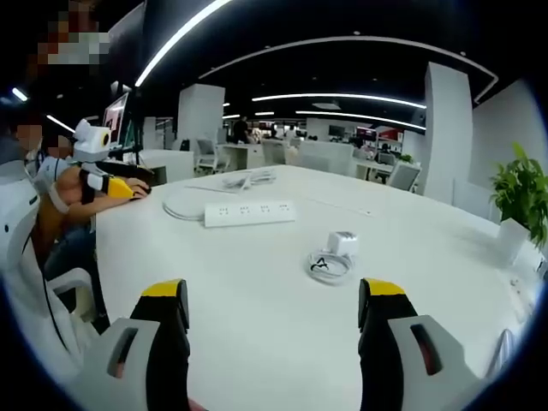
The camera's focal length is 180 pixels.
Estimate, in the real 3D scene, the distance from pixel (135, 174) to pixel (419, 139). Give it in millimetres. Looks like 5557 mm.
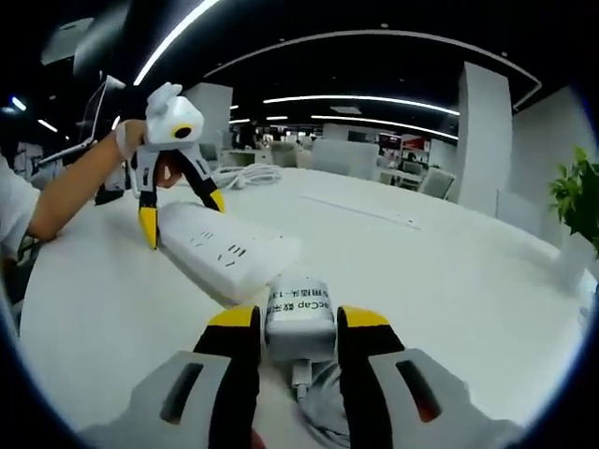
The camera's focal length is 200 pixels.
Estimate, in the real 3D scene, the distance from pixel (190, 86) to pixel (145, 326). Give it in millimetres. Looks like 5438 mm.
